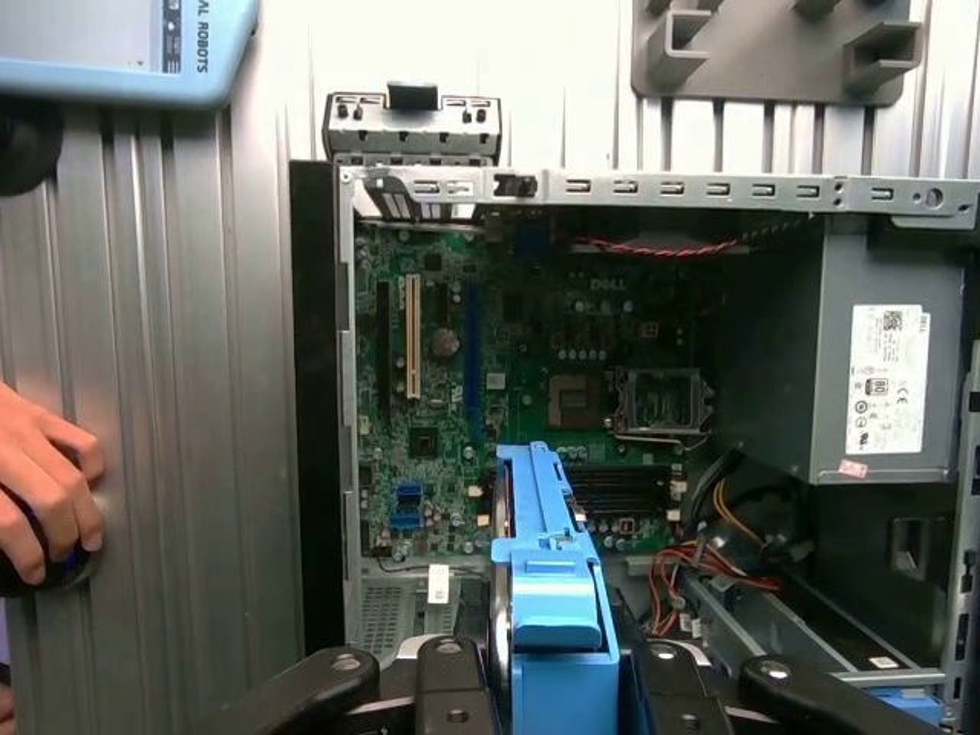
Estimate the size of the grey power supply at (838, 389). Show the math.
Actual size: about 13.5 cm
Edges: (832, 483), (851, 220)
Apparent size = sqrt((851 - 832)^2 + (483 - 220)^2) = 264 px
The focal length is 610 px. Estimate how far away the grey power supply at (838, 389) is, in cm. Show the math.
Depth = focal length * actual size / apparent size = 610 * 13.5 / 264 = 31.2 cm
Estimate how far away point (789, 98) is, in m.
0.445
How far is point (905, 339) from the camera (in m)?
0.311
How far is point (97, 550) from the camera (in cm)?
44.7
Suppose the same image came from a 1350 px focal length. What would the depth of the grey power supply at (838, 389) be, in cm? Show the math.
Depth = focal length * actual size / apparent size = 1350 * 13.5 / 264 = 69.0 cm
